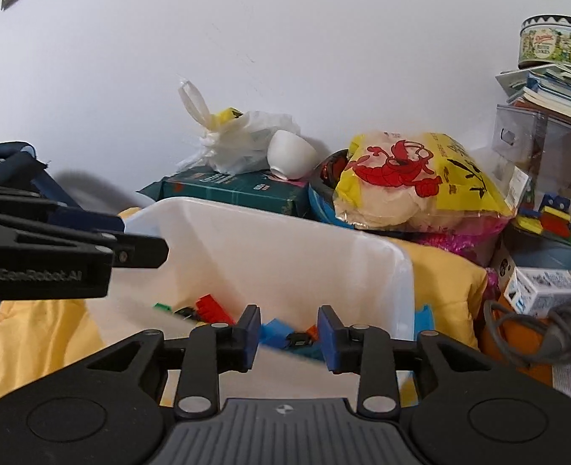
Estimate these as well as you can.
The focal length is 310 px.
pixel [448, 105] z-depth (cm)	50
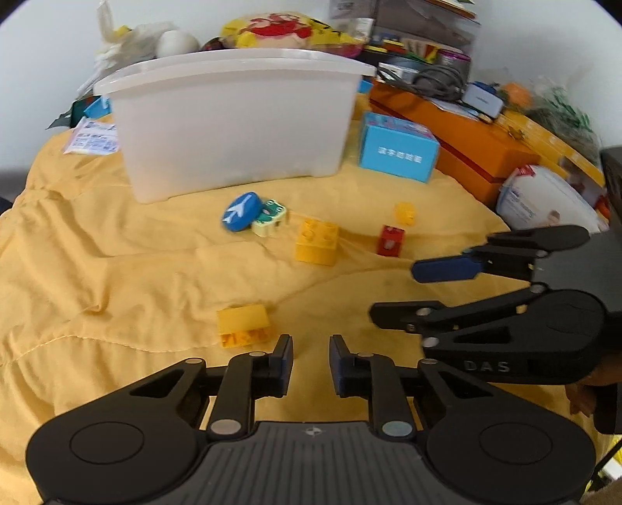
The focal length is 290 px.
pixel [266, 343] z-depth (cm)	17
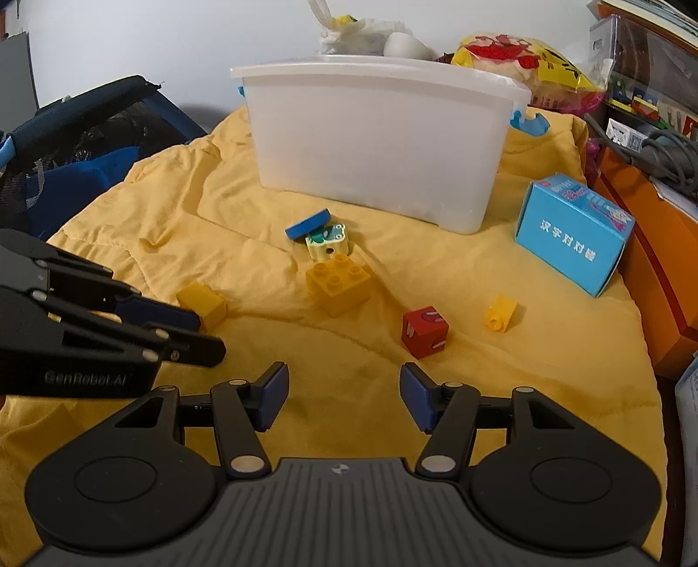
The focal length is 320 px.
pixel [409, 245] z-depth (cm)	26
